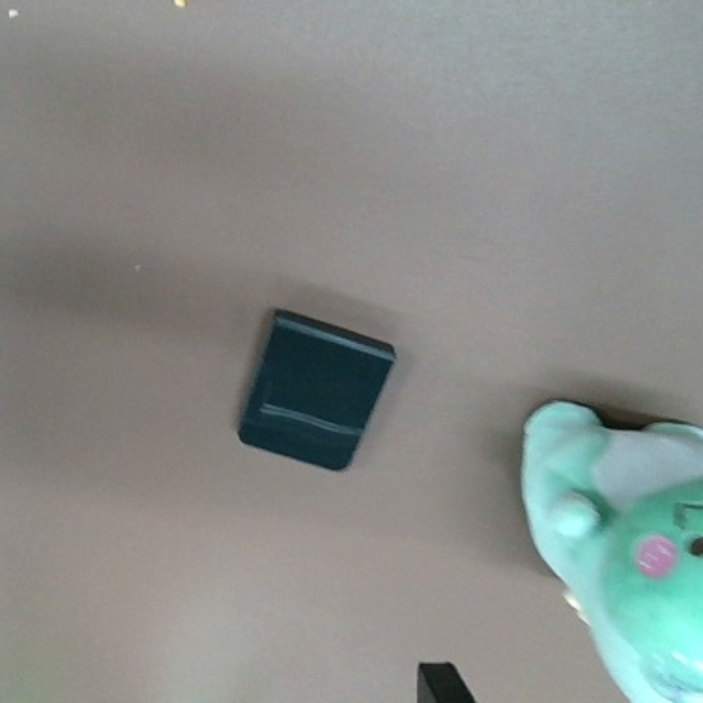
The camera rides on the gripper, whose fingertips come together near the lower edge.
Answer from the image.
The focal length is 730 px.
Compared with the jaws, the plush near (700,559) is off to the right.
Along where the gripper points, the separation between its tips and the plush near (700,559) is 0.111 m.
